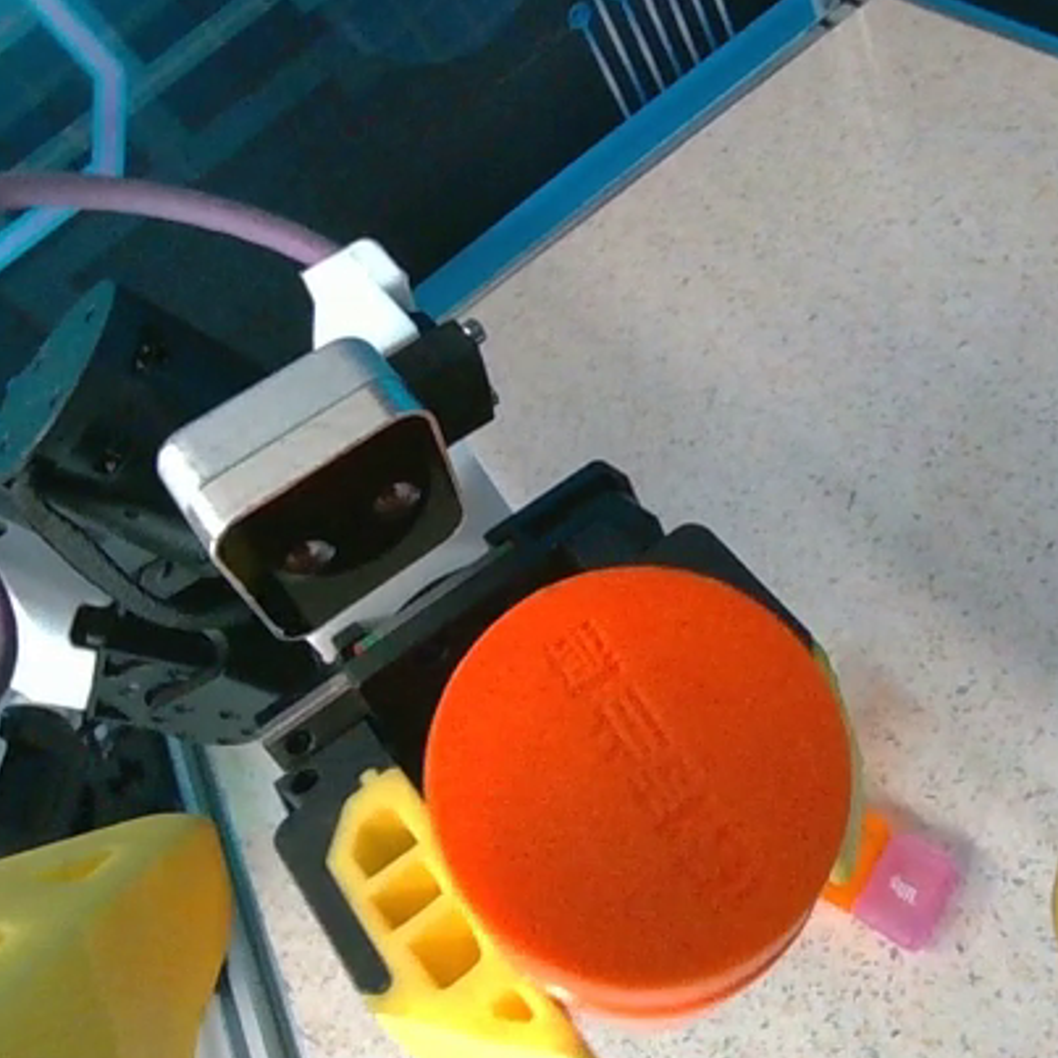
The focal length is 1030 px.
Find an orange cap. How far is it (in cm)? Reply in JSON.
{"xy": [639, 762], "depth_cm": 11.7}
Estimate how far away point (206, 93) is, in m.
0.67
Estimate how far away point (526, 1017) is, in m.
0.16
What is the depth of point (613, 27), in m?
0.79
